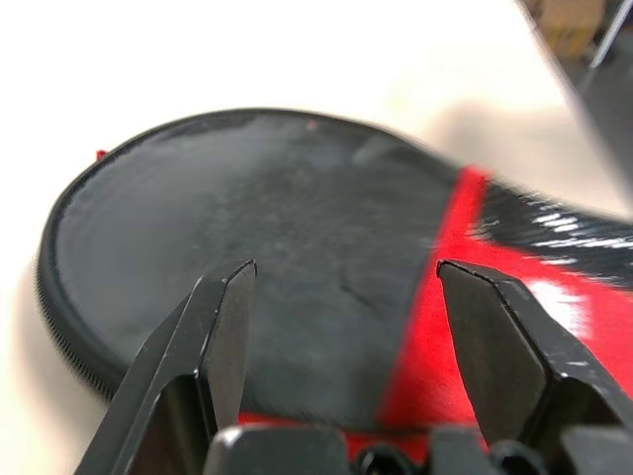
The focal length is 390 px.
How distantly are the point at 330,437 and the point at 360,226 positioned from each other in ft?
0.434

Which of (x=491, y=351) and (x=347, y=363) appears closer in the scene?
(x=491, y=351)

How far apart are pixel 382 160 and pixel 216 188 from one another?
93mm

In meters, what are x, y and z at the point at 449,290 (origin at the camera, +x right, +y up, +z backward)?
(0.034, -0.013, -0.100)

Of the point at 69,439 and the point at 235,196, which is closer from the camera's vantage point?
the point at 69,439

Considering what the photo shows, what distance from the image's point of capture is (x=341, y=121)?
23.7 centimetres

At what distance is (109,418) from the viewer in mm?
56

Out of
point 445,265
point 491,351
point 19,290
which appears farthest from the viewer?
point 19,290

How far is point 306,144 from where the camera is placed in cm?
22.4

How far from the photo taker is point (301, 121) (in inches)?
9.21

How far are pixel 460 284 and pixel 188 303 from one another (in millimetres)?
61

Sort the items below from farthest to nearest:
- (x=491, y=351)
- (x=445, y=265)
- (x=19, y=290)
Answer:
(x=19, y=290)
(x=445, y=265)
(x=491, y=351)

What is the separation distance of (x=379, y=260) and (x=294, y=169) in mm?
76

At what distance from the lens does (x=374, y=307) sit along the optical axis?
14.2cm

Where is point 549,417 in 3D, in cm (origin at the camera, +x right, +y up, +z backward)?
(3.7, -2.9, -6.2)

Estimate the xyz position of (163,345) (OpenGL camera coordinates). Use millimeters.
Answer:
(-25, -18, -64)

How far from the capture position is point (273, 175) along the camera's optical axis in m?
0.205

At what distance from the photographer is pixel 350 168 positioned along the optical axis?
0.707 feet

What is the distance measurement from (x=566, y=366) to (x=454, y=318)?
0.036 m

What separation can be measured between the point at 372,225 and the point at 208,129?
11.0 cm

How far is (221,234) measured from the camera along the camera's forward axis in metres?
0.172

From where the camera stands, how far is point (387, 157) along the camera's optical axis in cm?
22.2

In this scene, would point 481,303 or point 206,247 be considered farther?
point 206,247
